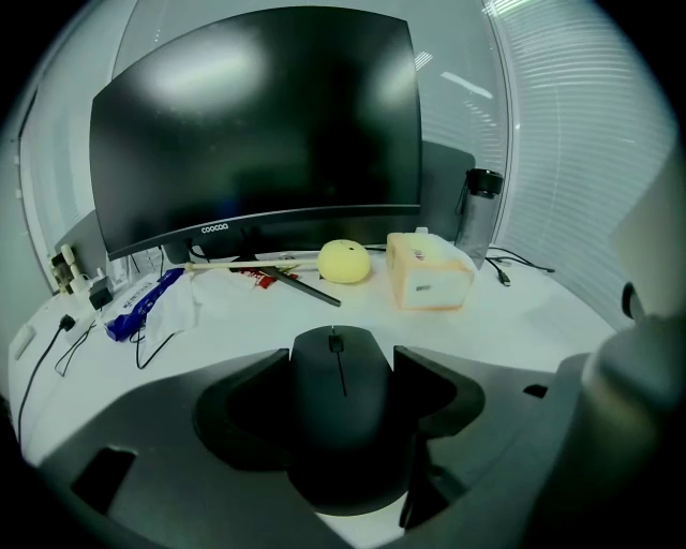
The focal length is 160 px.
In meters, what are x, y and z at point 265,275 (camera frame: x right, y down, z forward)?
(-0.138, 0.003, 0.271)

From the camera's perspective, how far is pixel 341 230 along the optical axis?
335 mm

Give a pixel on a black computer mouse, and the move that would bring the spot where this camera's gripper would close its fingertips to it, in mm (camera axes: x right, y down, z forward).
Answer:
[341,402], offset (-9, 11, -42)

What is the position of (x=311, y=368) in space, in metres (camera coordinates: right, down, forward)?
(-0.020, 0.059, 0.091)

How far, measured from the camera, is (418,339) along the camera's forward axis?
0.17 m

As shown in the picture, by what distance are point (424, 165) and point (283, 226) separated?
32.3 centimetres

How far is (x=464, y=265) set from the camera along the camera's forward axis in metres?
0.17

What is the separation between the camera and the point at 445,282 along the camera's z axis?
18.0 cm

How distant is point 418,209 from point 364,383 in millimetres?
244

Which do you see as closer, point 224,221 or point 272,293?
point 224,221

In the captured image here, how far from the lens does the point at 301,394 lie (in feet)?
0.24

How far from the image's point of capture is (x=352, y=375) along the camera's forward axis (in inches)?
3.36

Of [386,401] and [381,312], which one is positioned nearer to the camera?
[386,401]

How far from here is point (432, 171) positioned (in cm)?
28.9

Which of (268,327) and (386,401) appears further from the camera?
(268,327)

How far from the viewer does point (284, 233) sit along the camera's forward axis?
1.044 feet

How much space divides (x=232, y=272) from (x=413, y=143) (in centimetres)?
36.2

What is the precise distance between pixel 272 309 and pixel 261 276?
0.282 feet
